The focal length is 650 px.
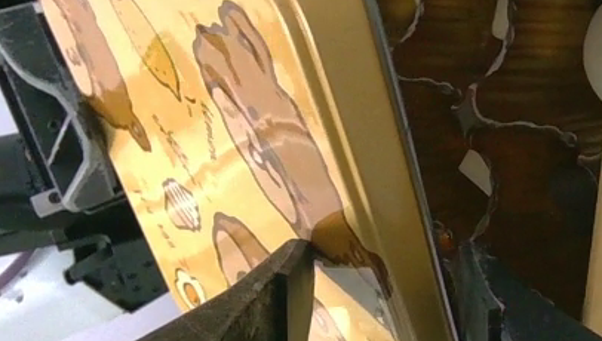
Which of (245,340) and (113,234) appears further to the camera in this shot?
(113,234)

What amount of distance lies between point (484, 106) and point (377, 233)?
45mm

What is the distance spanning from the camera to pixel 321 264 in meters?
0.155

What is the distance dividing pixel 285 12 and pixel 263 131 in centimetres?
3.7

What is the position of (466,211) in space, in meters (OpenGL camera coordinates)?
(0.048, -0.012, -0.182)

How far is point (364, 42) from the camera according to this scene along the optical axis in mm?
118

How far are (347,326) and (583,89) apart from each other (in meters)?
0.082

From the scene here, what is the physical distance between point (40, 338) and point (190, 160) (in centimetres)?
32.9

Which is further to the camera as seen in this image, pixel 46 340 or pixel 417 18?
pixel 46 340

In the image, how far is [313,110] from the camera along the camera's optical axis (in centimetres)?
12.1

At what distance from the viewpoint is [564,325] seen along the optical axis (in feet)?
0.292

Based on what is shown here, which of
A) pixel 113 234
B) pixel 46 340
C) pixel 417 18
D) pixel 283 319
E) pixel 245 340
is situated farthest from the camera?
pixel 46 340

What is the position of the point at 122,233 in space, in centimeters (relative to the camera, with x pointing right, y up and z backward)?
(-11.4, -4.1, -44.7)

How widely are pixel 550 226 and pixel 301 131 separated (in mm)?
70

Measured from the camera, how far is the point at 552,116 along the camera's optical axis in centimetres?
14.2

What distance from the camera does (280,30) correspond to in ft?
0.387

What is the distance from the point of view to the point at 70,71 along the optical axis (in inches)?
10.65

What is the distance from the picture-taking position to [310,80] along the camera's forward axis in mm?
118

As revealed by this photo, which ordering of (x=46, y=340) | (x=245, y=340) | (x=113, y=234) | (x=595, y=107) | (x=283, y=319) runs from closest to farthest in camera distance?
(x=245, y=340) < (x=283, y=319) < (x=595, y=107) < (x=113, y=234) < (x=46, y=340)

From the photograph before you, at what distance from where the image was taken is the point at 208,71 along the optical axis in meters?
0.157

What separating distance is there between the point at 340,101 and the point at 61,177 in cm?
22.7

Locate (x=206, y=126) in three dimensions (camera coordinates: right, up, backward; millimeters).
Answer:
(-24, 11, -175)
